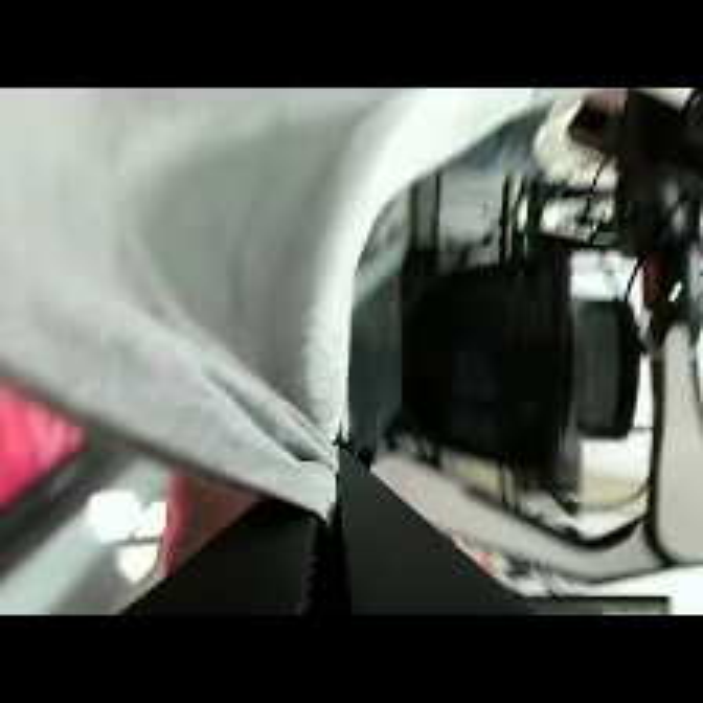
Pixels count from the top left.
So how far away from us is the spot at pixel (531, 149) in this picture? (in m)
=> In camera coordinates, the spot at pixel (531, 149) has a depth of 2.283m.
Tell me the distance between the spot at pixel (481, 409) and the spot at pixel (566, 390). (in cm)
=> A string stretched from the spot at pixel (481, 409) to the spot at pixel (566, 390) would measure 19.4cm.
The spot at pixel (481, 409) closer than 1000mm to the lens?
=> No.
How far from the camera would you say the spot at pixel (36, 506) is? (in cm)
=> From where the picture was taken, the spot at pixel (36, 506) is about 46.5cm away.
